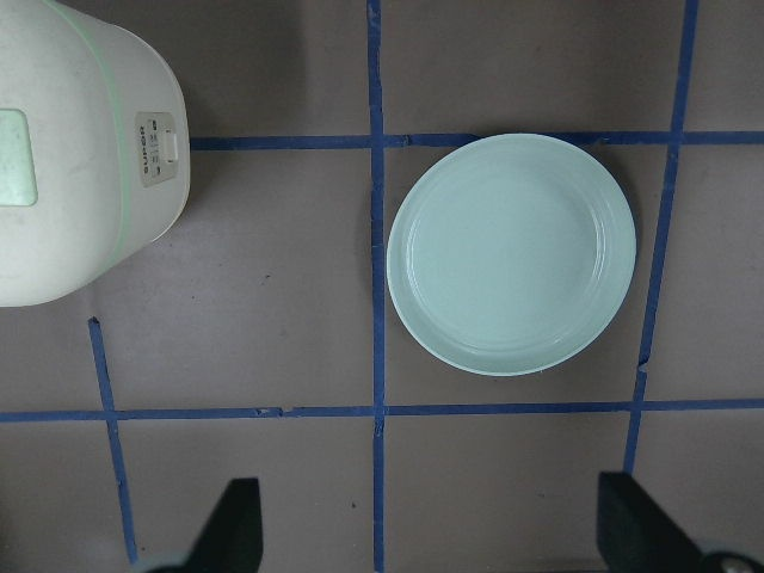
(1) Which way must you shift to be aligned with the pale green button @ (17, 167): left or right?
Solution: left
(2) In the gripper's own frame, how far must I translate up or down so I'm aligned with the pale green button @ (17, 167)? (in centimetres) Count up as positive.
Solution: 10.5
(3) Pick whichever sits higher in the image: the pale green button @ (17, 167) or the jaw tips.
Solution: the pale green button @ (17, 167)
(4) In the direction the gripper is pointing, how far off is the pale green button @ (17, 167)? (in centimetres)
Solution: 11.1
